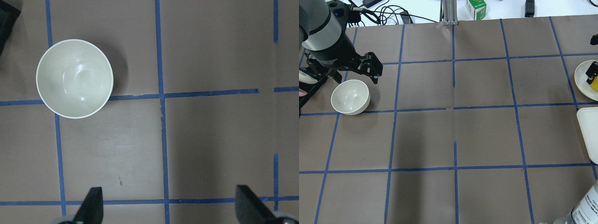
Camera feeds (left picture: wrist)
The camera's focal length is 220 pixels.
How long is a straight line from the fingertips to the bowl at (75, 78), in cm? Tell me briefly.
About 38.5cm straight-line.
